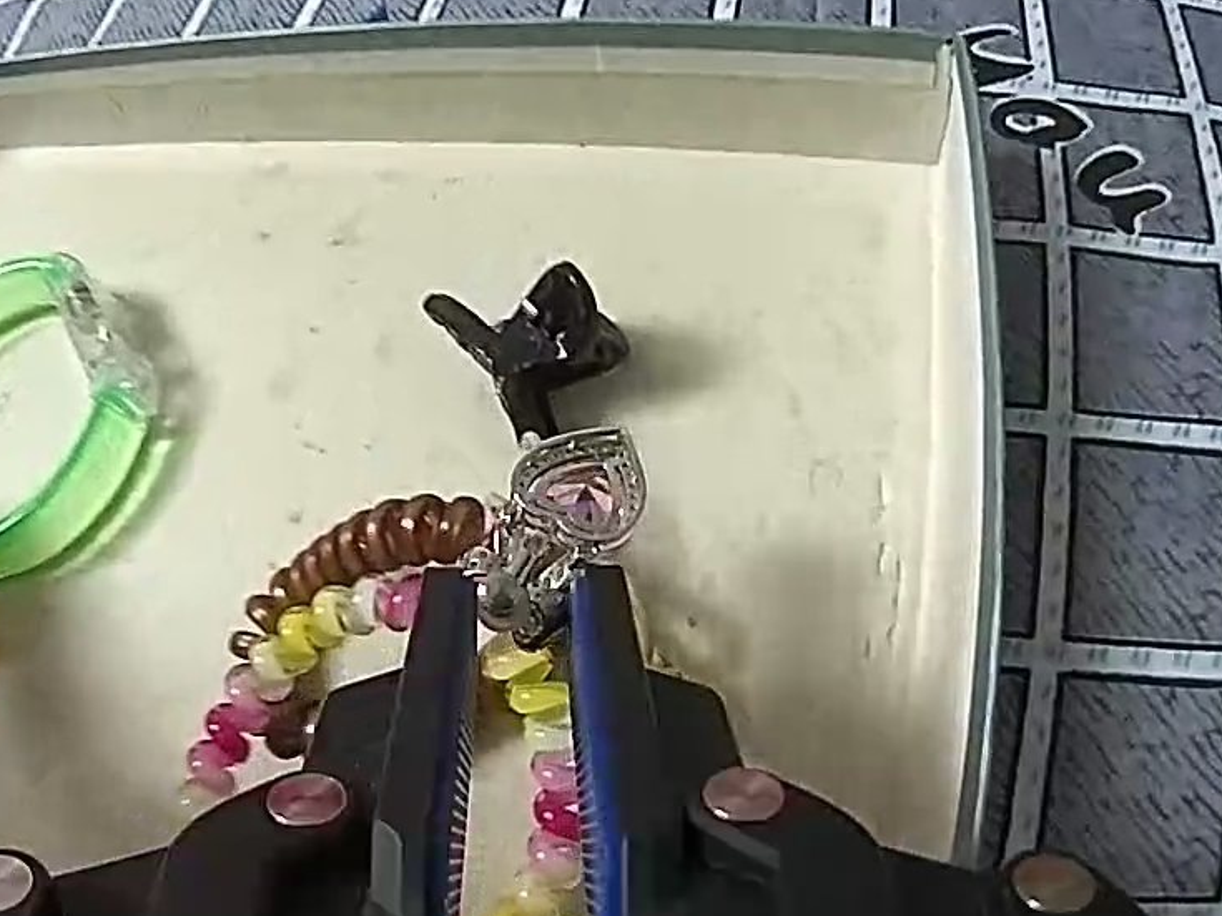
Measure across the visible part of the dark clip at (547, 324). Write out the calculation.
Actual size: about 2.3 cm
Endpoints: (486, 369), (593, 292)
Size in pixels = sqrt((593 - 486)^2 + (369 - 292)^2) = 132 px
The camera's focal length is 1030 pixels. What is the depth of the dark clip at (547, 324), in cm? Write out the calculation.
Depth = focal length * actual size / size in pixels = 1030 * 2.3 / 132 = 17.9 cm
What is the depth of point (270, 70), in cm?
22.5
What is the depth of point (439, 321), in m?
0.192
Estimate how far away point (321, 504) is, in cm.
18.6
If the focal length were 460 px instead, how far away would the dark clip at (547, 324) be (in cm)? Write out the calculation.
Depth = focal length * actual size / size in pixels = 460 * 2.3 / 132 = 8.0 cm
